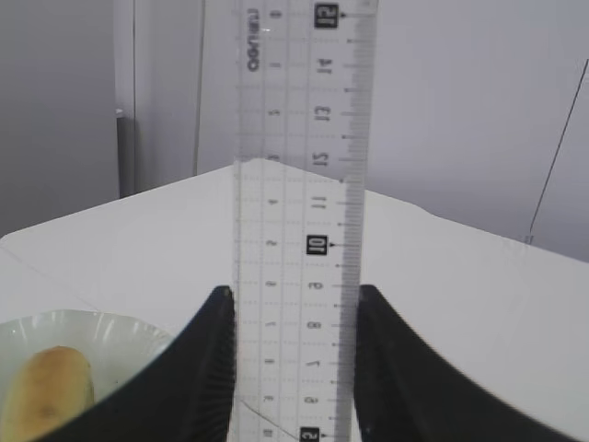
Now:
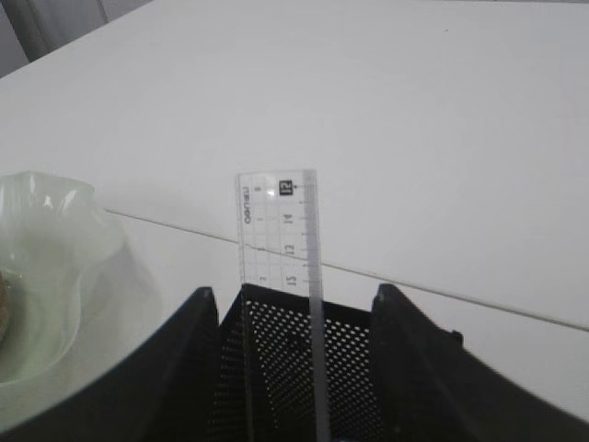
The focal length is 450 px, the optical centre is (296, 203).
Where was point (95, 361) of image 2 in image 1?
out of view
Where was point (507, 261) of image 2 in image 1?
out of view
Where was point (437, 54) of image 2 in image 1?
[472, 286]
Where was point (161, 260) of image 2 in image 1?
hidden
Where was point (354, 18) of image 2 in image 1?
[405, 229]
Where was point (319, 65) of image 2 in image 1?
[371, 267]
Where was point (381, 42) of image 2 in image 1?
[425, 260]
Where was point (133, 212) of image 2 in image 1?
hidden
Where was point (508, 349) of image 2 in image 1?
out of view
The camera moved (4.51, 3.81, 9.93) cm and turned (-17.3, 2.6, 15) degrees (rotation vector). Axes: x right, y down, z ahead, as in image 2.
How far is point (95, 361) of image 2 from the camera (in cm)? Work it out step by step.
Match in image 1: out of view, so can't triangulate
Estimated depth ≈ 26.5 cm
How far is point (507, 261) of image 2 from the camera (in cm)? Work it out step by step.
Match in image 1: out of view, so can't triangulate
Estimated depth ≈ 28.7 cm
